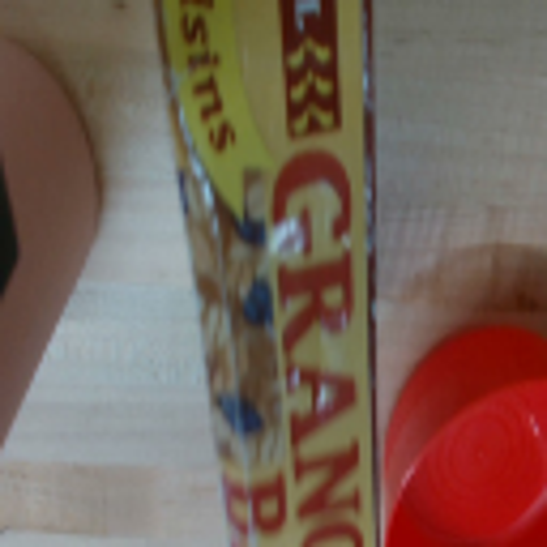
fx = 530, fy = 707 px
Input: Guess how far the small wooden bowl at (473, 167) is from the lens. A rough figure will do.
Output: Not in view
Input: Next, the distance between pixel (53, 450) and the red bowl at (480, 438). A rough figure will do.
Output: 19 centimetres
